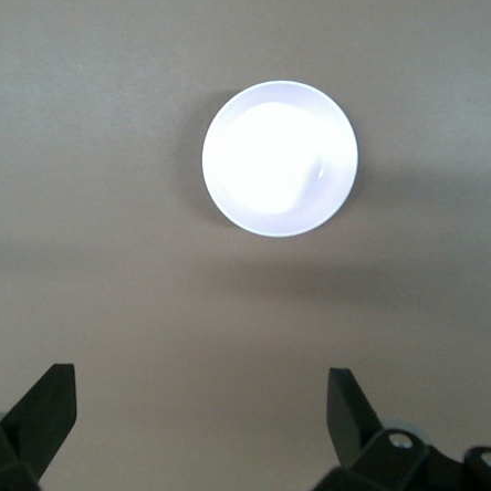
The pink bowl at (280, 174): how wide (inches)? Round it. 5
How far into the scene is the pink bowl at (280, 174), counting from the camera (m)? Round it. 0.37
